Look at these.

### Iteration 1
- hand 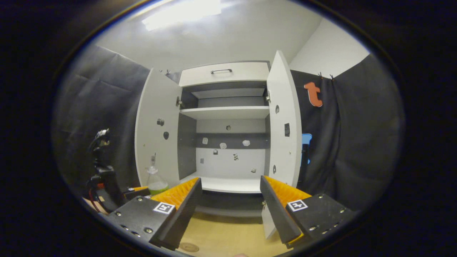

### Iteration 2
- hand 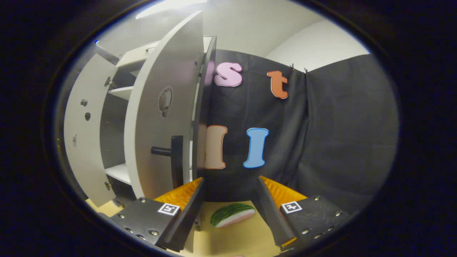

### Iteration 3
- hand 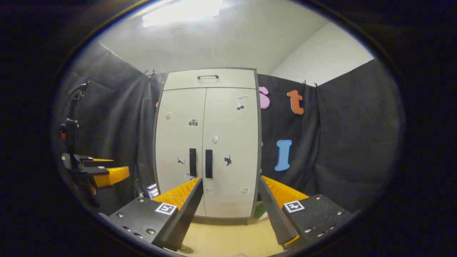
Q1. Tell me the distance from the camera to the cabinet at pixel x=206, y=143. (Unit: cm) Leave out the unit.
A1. 50.5

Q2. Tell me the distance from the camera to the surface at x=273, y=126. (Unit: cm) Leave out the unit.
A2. 92.2

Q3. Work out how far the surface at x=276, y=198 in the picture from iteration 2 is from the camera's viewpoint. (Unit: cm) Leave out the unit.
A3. 8.4

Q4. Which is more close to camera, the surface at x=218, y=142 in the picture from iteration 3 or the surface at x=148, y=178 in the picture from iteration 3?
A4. surface at x=218, y=142 in the picture from iteration 3

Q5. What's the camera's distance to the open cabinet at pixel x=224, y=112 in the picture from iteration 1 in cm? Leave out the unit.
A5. 60.8

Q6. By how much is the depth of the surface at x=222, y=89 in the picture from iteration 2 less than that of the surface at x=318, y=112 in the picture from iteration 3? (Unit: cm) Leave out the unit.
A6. 21.2

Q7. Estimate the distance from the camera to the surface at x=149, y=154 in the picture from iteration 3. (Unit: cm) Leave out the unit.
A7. 79.7

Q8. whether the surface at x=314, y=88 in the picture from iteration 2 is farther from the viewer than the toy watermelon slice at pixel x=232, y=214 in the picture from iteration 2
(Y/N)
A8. Y

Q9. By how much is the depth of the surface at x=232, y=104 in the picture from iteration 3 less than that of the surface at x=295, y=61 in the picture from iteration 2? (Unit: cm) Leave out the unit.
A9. 51.2

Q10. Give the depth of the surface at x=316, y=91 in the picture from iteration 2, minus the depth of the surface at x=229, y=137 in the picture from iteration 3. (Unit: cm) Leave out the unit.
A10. 19.4

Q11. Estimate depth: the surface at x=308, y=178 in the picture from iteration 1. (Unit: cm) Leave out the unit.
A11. 78.0

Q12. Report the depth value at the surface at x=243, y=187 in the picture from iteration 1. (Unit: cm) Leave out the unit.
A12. 58.0

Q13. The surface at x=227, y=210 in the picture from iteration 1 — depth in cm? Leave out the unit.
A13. 53.3

